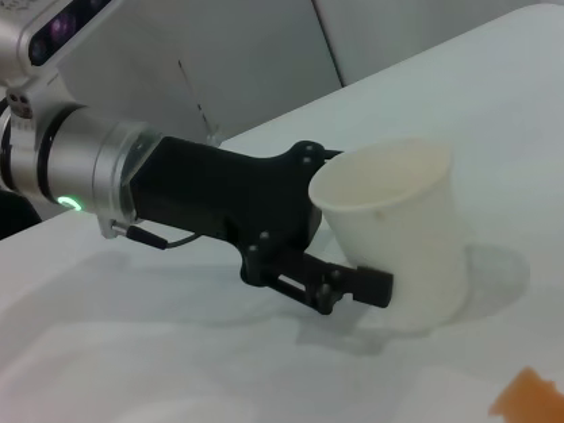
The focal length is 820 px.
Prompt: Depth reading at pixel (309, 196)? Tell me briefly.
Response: The camera is 409 millimeters from pixel (309, 196).

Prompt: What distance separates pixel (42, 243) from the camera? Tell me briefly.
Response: Roughly 682 millimeters from the viewpoint.

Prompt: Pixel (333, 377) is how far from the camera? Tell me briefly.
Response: I'd estimate 401 millimeters.

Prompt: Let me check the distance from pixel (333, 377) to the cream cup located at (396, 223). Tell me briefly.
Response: Roughly 87 millimeters.

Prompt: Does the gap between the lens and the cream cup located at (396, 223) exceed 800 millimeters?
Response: No

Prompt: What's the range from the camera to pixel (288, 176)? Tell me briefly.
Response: 417 millimeters, roughly.

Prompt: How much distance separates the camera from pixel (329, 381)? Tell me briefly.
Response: Looks like 400 millimeters.

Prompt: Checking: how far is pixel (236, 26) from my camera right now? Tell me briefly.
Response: It's about 2059 millimeters away.

